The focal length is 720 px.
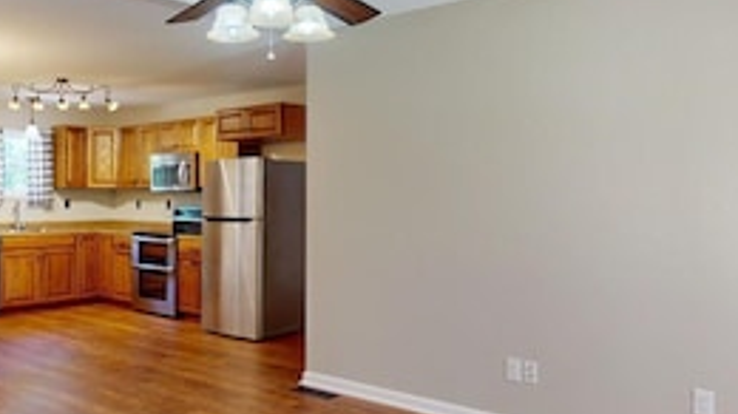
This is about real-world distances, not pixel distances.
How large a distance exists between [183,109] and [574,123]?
17.6 ft

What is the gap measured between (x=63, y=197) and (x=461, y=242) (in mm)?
6114

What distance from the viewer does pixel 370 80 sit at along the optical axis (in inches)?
179

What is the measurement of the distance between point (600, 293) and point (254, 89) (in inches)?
178

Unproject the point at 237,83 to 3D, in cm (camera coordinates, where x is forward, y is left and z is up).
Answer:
(695, 133, 122)

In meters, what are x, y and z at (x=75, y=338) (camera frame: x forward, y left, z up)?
(6.17, 2.64, -1.17)

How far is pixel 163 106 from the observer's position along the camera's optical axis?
8.25 meters

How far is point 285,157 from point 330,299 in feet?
8.53

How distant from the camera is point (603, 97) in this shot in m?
3.71

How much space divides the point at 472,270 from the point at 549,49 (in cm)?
128

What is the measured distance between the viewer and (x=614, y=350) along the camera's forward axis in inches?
146

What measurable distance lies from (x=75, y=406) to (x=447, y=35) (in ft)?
10.3

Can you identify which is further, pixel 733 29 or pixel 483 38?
pixel 483 38

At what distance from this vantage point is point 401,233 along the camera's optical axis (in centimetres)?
445

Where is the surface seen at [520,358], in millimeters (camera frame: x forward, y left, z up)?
(3992, -789, -814)

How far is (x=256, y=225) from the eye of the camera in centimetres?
646

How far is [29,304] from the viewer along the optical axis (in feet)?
24.8

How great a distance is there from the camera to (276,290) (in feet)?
21.6

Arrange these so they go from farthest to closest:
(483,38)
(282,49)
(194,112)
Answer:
(194,112) > (282,49) > (483,38)

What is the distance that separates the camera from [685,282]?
351 centimetres

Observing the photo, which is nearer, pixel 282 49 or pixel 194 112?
pixel 282 49

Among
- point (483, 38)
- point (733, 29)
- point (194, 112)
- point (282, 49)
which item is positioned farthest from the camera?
point (194, 112)
